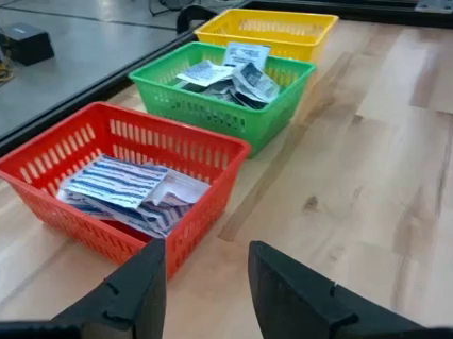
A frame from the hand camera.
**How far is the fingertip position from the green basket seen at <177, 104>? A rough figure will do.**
24 cm

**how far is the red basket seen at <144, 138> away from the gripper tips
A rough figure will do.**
20 cm

